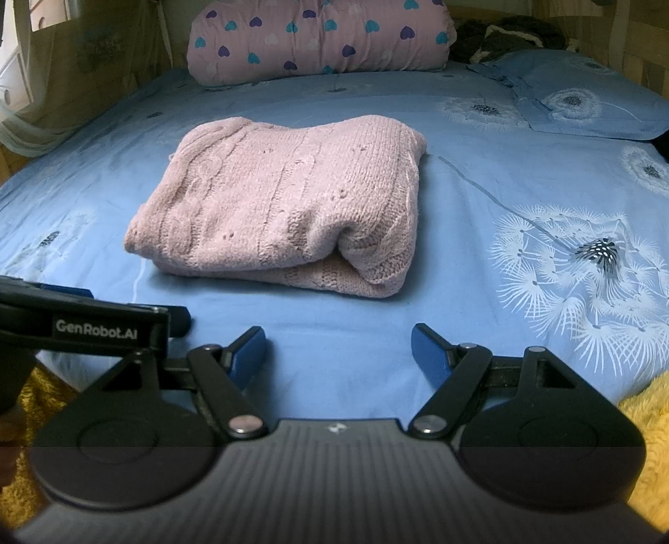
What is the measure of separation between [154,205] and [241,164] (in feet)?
0.23

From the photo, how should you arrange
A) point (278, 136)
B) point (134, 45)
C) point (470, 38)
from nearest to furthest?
1. point (278, 136)
2. point (470, 38)
3. point (134, 45)

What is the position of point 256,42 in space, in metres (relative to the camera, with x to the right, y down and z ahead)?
(-0.251, -0.716, 0.772)

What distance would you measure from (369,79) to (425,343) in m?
0.85

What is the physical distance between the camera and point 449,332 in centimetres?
14.6

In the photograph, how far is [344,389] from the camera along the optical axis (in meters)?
0.13

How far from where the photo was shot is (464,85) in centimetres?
65.3

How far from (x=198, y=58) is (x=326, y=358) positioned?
1124 mm

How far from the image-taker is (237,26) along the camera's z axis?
747 mm

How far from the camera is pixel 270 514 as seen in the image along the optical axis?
0.04 m

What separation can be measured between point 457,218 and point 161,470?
0.23m

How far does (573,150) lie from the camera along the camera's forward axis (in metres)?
0.32

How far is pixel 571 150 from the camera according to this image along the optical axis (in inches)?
12.38

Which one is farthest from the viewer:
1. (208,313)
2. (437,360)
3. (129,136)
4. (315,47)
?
(315,47)

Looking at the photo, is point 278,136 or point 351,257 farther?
point 278,136

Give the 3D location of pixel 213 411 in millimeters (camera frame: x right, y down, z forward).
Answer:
(-27, 31, 62)

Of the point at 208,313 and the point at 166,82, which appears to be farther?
the point at 166,82

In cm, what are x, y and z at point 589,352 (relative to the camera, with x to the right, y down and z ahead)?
(12.7, 4.2, 11.5)

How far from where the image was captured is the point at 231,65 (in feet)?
2.74

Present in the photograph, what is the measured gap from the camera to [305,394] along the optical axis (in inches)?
5.21

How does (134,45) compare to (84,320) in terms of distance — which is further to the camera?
(134,45)

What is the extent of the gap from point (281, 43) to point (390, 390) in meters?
1.00

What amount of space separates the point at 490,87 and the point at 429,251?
28.76 inches
